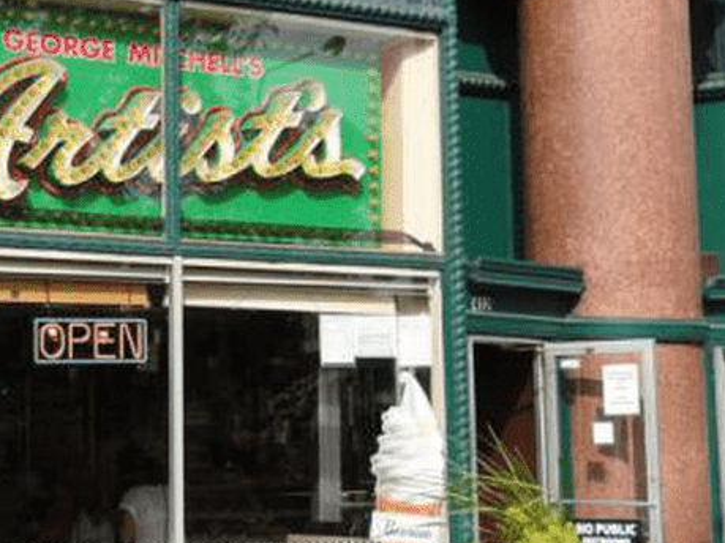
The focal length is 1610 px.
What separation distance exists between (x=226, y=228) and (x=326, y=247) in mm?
670

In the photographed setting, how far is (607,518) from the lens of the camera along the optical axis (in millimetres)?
10654

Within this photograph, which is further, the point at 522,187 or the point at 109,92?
the point at 522,187

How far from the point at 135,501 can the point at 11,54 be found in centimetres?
256

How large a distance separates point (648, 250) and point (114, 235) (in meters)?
3.98

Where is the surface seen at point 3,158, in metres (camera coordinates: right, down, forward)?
(-1.95, -0.61, 8.75)

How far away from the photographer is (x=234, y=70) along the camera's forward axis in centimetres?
961

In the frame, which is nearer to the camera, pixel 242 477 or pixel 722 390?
pixel 242 477

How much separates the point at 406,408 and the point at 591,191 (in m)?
2.38

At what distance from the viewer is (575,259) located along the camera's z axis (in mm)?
11209

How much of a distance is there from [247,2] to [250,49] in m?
0.29

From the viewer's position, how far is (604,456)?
10.8 m

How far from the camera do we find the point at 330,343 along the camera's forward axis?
971cm

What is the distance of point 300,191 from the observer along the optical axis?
384 inches

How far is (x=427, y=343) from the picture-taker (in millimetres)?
9984

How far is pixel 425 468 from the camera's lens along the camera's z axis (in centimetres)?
972

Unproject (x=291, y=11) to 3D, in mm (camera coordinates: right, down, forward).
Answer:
(-432, -1579, 9774)

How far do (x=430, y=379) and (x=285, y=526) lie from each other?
51.0 inches

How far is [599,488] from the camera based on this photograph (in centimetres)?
1081

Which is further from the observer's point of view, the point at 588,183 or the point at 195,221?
the point at 588,183

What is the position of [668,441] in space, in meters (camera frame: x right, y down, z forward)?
(2.09, 1.16, 11.02)
